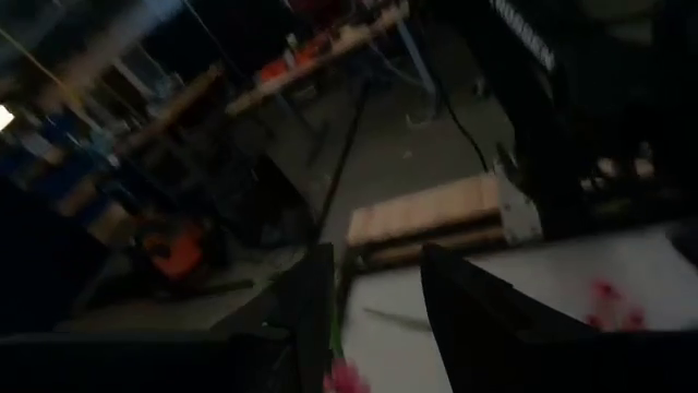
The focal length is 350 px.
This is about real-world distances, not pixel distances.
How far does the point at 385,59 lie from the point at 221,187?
6.395ft

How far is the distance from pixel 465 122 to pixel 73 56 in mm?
4708

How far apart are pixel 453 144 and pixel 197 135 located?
2395 mm

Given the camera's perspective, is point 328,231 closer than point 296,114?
Yes

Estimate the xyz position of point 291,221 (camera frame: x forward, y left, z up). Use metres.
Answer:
(2.534, 0.428, -0.151)

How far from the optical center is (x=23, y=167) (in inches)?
156.07

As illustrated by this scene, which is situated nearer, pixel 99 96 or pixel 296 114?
pixel 296 114

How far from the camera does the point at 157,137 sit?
10.232ft

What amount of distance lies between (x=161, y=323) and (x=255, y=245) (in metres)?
0.950

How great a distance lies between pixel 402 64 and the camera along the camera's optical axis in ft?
10.796

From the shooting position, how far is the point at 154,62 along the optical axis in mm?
4143

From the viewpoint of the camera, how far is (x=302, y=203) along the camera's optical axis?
270.6 centimetres

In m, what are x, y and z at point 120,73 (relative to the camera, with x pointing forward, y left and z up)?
(4.113, 2.718, 1.484)

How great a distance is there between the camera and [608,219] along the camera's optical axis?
1.498 ft

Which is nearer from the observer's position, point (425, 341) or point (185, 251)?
point (425, 341)

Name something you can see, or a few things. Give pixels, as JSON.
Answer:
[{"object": "thin green stem", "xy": [333, 328]}]

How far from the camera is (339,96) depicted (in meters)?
3.948

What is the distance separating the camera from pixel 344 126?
3.326m
